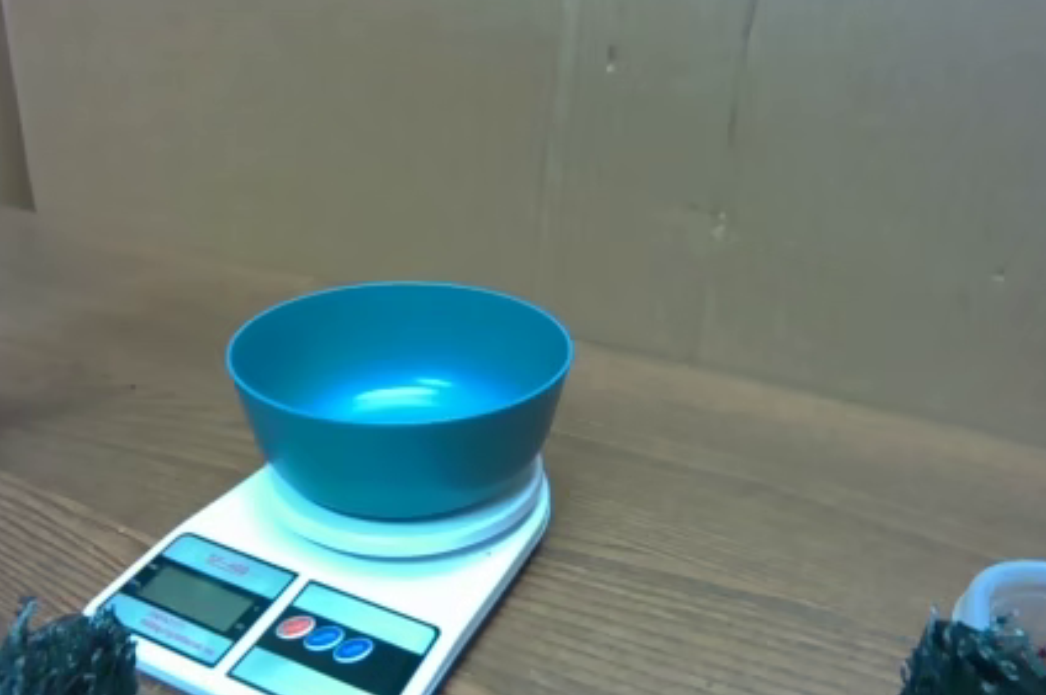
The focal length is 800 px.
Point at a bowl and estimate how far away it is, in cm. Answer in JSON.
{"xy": [395, 373], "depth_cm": 47.0}
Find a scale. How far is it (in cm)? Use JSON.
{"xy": [302, 612], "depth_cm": 33.7}
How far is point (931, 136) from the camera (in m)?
0.521
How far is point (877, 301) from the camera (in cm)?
57.0
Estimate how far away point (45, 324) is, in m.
0.649
